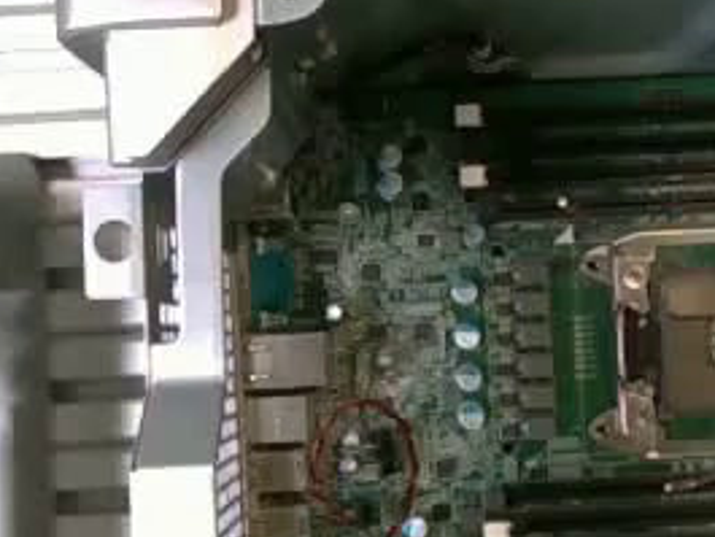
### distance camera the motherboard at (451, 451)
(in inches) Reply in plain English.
The z-distance from the camera to the motherboard at (451, 451) is 14.1 inches.

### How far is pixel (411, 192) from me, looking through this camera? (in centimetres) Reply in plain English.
The camera is separated from pixel (411, 192) by 36.4 centimetres.

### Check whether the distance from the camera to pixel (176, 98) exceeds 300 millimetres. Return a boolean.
False

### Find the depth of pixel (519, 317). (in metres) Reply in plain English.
Pixel (519, 317) appears at a camera distance of 0.353 metres.

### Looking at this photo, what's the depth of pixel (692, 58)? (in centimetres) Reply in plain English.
From the lens, pixel (692, 58) is about 35.0 centimetres away.

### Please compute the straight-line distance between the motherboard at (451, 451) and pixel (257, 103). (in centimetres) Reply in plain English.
The direct distance between the motherboard at (451, 451) and pixel (257, 103) works out to 16.8 centimetres.

